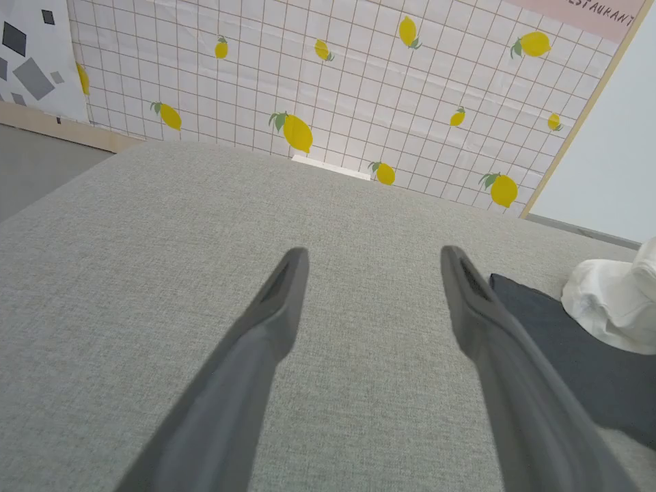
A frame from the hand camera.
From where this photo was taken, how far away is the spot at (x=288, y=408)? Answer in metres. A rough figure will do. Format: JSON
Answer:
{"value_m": 0.17}
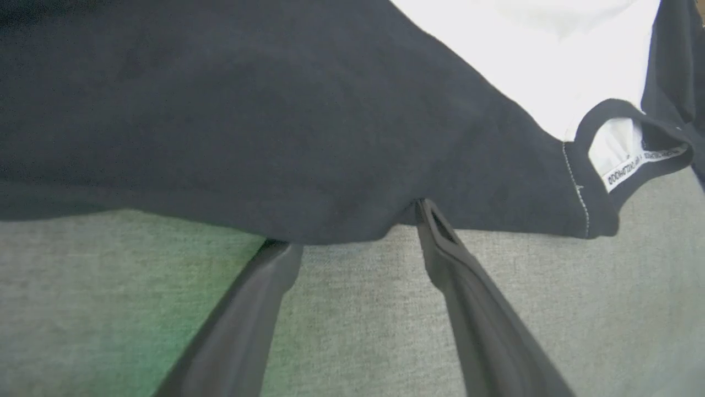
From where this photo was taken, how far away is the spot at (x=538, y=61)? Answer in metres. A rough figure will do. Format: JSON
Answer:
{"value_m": 0.17}
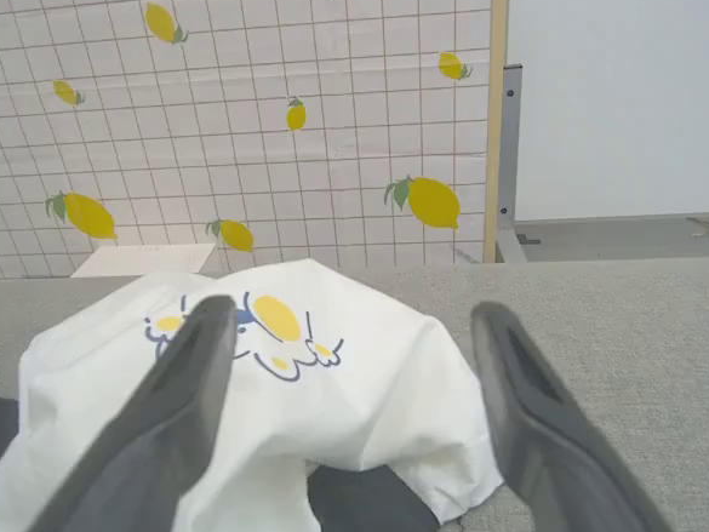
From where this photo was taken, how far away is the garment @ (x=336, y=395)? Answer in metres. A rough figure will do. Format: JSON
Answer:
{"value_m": 0.22}
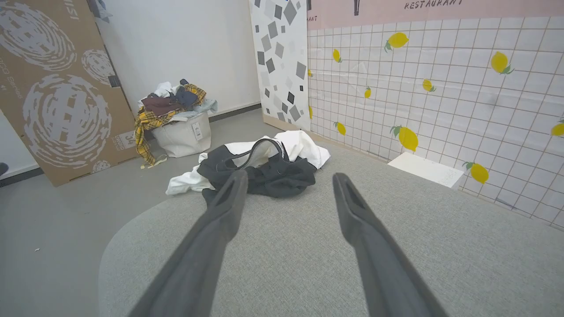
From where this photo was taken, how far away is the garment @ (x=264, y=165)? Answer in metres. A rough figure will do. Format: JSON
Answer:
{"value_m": 0.38}
